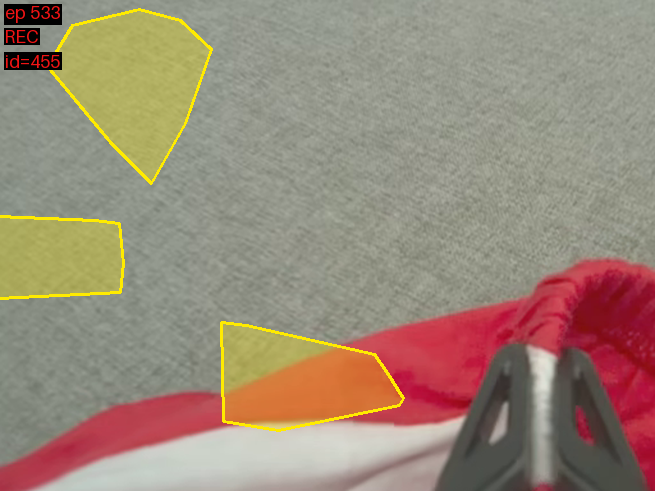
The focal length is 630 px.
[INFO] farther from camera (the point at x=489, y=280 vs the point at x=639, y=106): The point at x=639, y=106.
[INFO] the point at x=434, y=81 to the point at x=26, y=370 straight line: 13.0 cm.
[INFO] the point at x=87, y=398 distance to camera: 14.7 cm.
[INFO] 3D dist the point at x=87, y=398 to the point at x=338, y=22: 14.8 cm.
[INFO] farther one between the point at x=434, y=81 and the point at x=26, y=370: The point at x=434, y=81.
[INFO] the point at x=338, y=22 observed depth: 23.2 cm.
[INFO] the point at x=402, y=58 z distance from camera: 21.1 cm.
